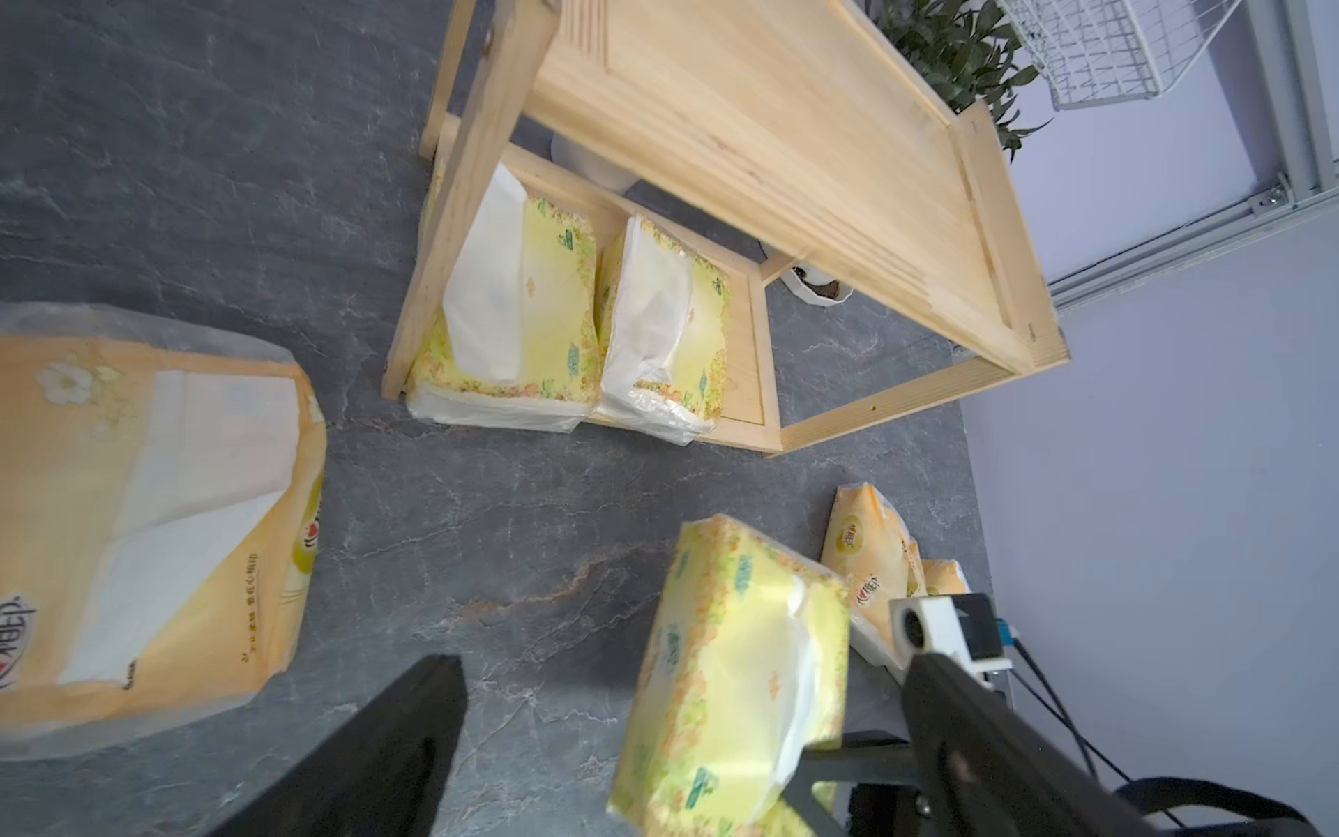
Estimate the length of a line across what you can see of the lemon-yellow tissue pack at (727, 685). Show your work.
Physical size: about 10.0 cm
Endpoints: (642, 665), (843, 714)
Apparent size = sqrt((843 - 642)^2 + (714 - 665)^2) = 207 px
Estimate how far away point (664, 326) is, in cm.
30.7
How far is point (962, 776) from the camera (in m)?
0.078
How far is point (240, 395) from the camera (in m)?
0.198
